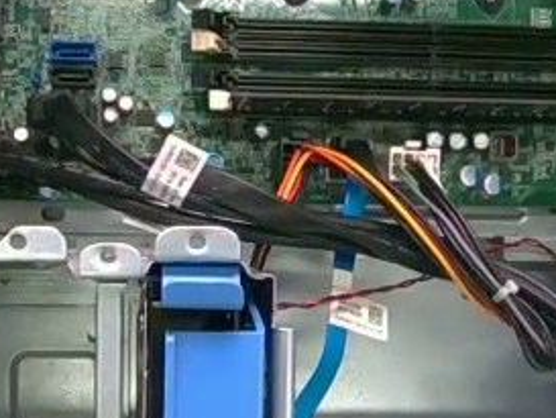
range to point x=273, y=58 = 30.7 centimeters
camera depth of the disk at x=210, y=380 = 16.5 centimeters
distance camera to point x=53, y=286 = 30.9 centimeters
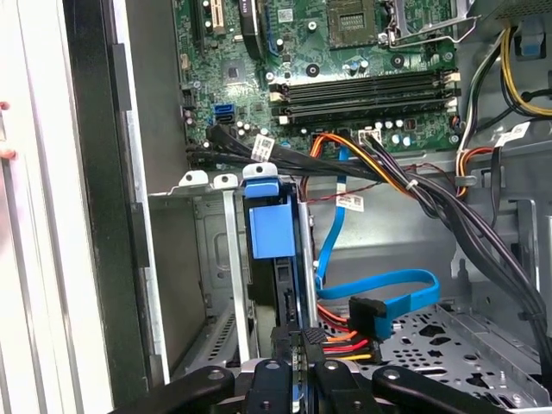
range to point x=478, y=59 = 30.7 centimeters
camera depth of the disk at x=269, y=226 = 17.4 centimeters
distance camera to the power connector at x=369, y=351 = 17.8 centimeters
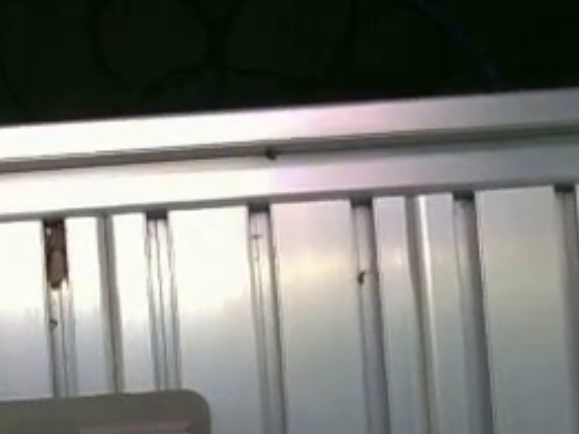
range to point x=322, y=213 = 35.3 centimeters
camera depth of point x=54, y=78 = 119.1 centimeters
distance camera to point x=1, y=218 = 33.2 centimeters
